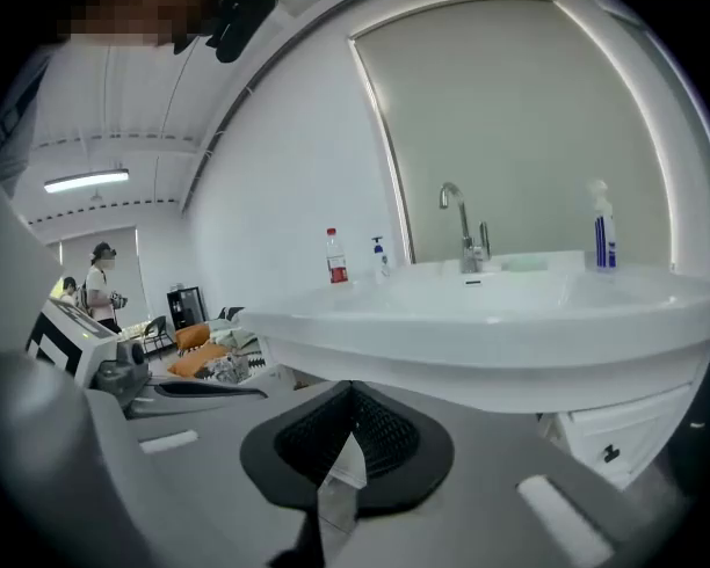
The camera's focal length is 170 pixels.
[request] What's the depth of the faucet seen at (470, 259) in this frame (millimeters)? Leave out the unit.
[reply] 462
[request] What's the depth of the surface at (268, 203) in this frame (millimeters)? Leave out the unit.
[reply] 1043
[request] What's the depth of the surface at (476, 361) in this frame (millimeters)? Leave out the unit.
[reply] 131
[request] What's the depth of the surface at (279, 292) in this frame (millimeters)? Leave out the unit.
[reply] 1120
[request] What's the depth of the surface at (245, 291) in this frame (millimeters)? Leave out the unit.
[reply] 1402
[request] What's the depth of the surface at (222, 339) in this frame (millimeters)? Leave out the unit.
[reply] 906
